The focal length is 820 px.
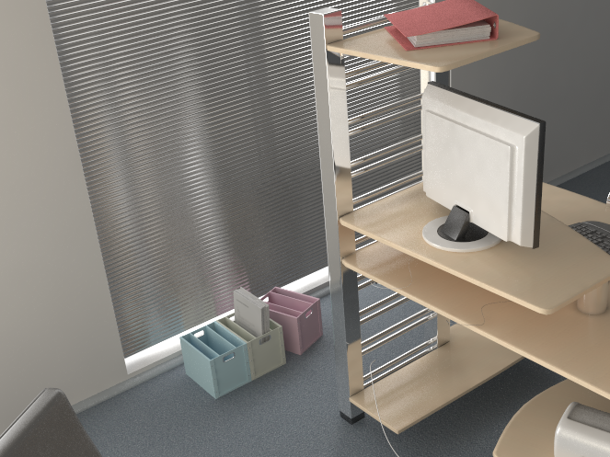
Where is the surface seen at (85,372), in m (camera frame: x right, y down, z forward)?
(-0.92, 0.60, 3.34)

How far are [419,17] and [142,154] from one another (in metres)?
1.31

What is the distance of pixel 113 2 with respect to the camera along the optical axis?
302cm

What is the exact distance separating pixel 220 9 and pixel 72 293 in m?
1.29

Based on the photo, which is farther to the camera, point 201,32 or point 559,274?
point 201,32

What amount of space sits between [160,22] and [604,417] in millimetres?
2100

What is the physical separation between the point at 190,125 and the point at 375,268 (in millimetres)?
1107

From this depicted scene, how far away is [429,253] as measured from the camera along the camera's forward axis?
98.1 inches

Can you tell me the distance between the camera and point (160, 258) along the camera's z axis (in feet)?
11.5

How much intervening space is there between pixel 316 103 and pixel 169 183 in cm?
99

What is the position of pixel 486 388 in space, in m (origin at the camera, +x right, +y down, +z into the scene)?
(0.72, 0.64, 3.31)

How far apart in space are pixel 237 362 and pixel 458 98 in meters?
1.49

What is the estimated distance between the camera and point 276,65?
11.7 feet

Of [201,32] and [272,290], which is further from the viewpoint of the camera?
[272,290]

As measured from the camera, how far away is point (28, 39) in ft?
9.14

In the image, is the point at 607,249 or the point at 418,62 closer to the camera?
the point at 418,62

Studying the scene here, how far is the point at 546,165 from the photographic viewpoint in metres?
4.92

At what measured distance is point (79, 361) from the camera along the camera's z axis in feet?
10.8

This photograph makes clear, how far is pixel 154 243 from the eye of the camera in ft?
11.3

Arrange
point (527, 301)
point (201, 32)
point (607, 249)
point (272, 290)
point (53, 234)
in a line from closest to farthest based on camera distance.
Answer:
point (527, 301) < point (607, 249) < point (53, 234) < point (201, 32) < point (272, 290)

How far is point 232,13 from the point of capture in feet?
11.0

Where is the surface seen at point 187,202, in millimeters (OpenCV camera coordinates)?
(-507, -111, 3489)

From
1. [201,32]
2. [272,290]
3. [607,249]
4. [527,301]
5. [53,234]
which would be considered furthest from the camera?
[272,290]
